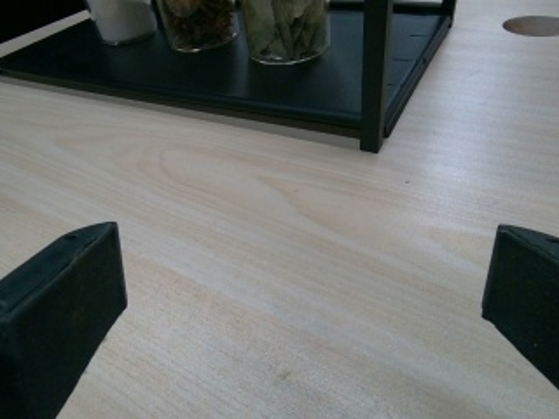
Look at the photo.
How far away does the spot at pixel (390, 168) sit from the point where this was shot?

Close to 19.5 centimeters.

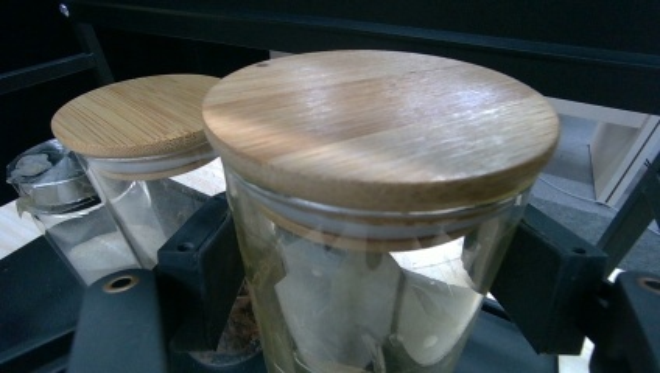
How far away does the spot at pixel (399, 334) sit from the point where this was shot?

Close to 6.0 centimeters.

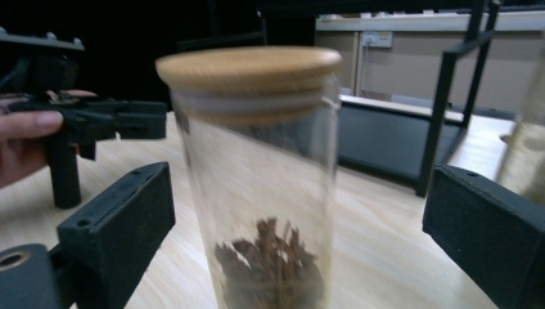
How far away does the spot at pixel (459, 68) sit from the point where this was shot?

Close to 139.8 centimeters.

